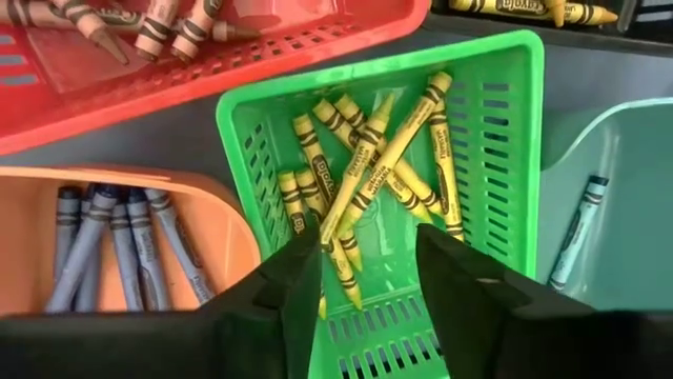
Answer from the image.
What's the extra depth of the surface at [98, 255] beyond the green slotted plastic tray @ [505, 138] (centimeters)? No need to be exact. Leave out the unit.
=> 2
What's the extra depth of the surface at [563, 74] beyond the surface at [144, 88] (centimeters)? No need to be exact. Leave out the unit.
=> 7
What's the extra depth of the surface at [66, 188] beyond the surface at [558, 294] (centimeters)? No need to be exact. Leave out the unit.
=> 9
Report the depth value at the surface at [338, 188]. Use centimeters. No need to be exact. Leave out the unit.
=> 17
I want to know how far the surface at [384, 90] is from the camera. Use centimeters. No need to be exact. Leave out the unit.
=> 17
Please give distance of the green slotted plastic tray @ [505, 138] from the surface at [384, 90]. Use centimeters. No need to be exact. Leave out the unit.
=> 6
